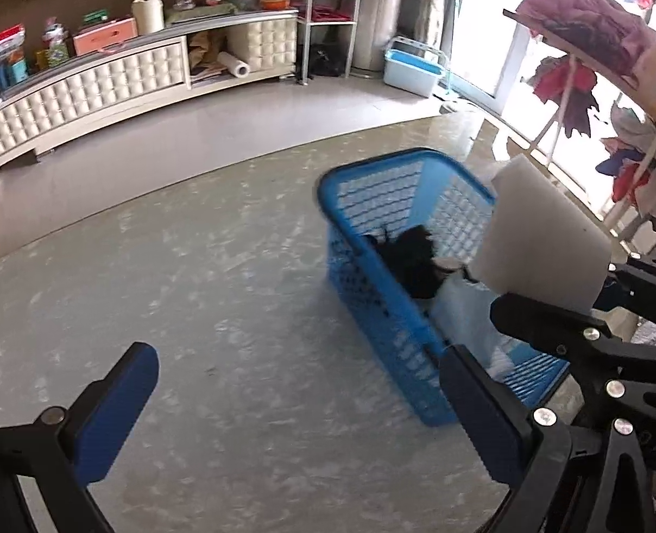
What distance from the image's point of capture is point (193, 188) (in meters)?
0.449

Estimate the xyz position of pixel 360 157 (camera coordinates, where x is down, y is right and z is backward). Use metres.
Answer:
(-0.182, 0.057, -0.536)

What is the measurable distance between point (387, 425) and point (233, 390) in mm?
154

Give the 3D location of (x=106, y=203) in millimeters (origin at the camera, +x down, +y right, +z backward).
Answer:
(-213, -765, -957)

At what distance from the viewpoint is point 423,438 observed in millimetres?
291

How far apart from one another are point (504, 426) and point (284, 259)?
1.140ft

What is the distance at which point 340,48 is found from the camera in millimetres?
1622

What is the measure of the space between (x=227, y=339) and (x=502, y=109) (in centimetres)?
202.0

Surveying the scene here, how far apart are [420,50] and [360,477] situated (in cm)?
207.7

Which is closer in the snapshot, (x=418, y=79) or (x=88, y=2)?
(x=88, y=2)

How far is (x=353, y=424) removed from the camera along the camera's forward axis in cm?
29.4

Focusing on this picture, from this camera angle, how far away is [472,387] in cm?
8.7

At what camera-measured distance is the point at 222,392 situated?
11.61 inches

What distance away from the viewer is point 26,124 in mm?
868

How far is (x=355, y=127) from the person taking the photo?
4.551 feet

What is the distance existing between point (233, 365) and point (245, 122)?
1.252 meters

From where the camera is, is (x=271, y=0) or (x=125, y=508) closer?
(x=125, y=508)

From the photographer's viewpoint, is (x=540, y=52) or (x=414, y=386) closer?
(x=414, y=386)

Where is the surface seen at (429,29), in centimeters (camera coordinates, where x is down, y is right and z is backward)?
(-137.7, 64.3, -153.3)

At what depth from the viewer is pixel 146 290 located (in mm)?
346

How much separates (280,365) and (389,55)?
1.851 m

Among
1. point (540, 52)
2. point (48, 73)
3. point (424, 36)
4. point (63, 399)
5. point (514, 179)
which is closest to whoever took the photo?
point (514, 179)

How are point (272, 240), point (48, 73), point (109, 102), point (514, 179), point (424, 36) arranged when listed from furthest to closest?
point (424, 36) > point (109, 102) > point (48, 73) > point (272, 240) > point (514, 179)
